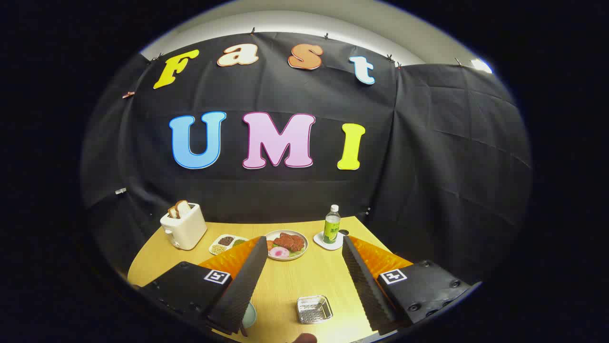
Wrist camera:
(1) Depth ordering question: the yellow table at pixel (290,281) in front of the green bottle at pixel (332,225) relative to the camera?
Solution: Yep
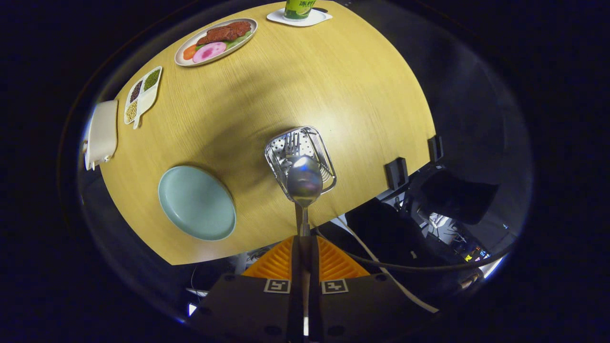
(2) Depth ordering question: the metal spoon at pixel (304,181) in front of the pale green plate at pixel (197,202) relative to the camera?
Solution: Yep
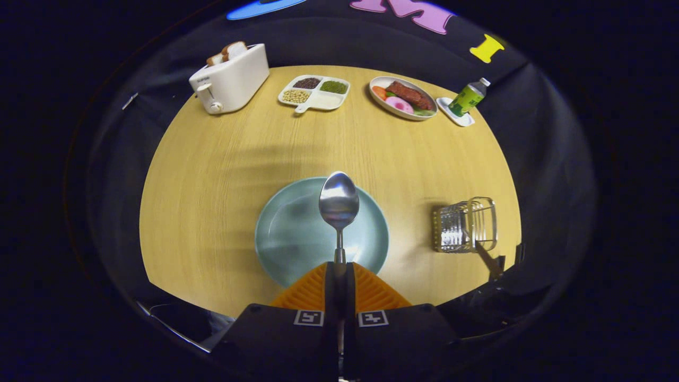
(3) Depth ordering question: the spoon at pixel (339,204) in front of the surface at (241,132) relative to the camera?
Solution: Yep
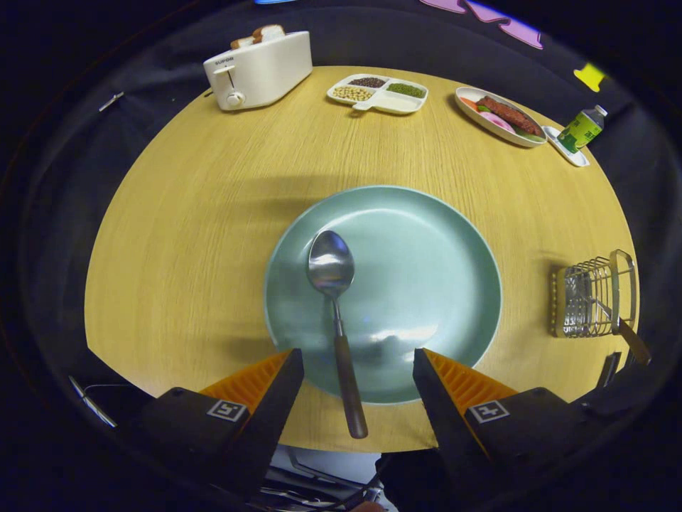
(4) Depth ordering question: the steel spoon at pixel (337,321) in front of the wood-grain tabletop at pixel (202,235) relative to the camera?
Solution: Yep
